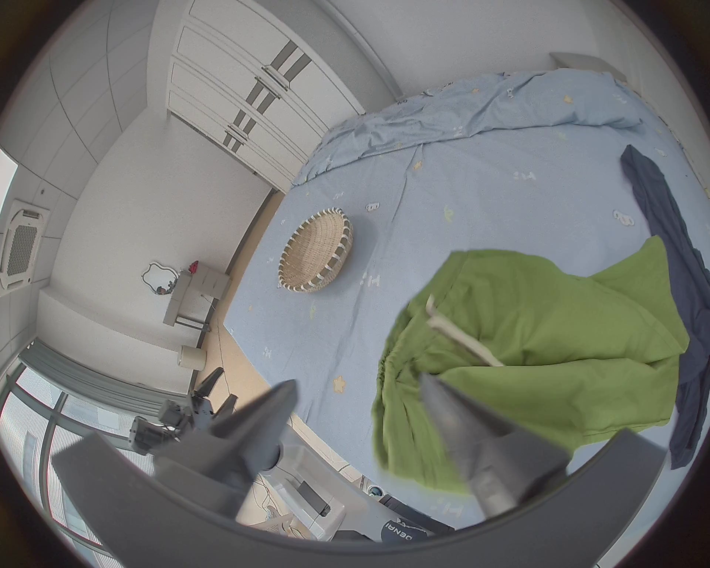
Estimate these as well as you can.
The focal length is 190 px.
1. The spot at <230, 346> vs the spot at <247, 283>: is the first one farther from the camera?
Yep.
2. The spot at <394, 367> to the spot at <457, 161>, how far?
Around 20.7 inches, point to point.
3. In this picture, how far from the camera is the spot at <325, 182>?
The depth is 33.1 inches.
